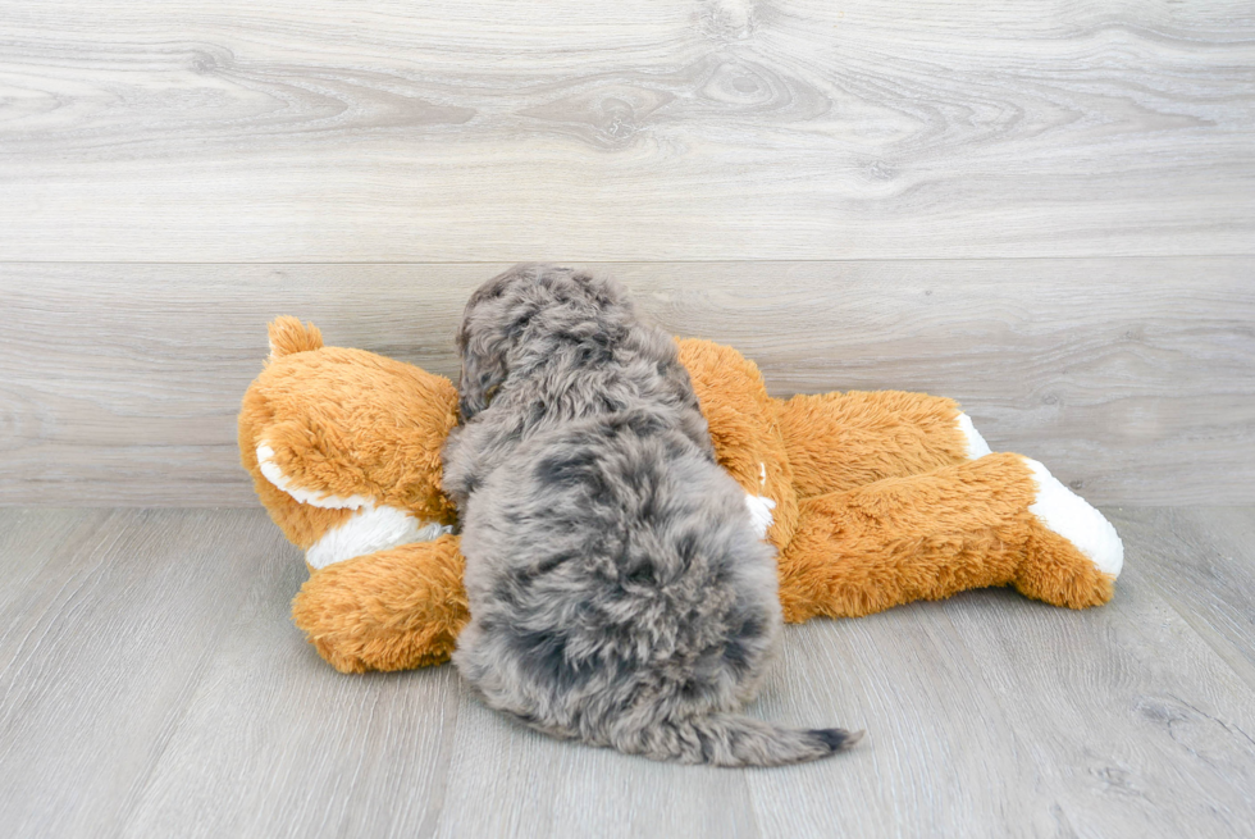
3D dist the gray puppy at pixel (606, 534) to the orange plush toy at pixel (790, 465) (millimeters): 234
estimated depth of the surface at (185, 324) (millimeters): 940
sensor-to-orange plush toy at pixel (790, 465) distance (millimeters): 886
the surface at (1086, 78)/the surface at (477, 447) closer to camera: surface at (477, 447)
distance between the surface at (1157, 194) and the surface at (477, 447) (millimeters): 562
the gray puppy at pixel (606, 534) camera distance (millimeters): 697
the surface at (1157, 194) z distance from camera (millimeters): 923
